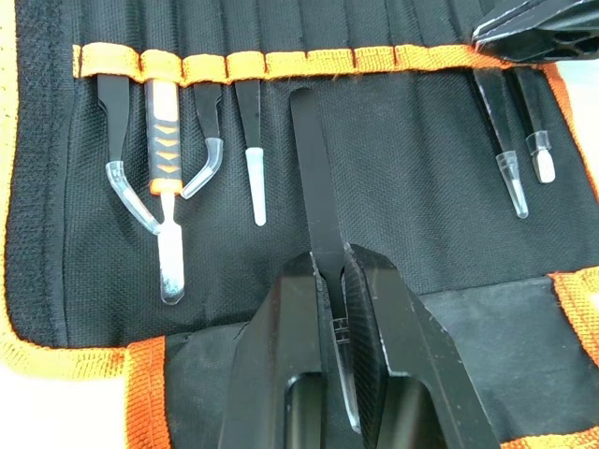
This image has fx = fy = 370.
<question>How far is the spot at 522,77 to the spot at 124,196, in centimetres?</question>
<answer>15.5 cm</answer>
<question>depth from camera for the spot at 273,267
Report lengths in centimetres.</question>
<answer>About 11.5 cm.</answer>
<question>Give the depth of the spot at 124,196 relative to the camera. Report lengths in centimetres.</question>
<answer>Approximately 11.1 cm.</answer>
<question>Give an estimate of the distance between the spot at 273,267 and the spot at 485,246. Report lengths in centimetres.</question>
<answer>It's about 7.5 cm.</answer>
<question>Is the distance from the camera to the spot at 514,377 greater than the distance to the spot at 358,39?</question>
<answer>no</answer>
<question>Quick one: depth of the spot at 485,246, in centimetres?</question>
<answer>Around 12.9 cm.</answer>
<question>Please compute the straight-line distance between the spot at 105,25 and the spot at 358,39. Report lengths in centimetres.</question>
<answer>Somewhere around 8.8 cm.</answer>
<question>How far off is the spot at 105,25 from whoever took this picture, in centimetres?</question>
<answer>It's 11.8 cm away.</answer>
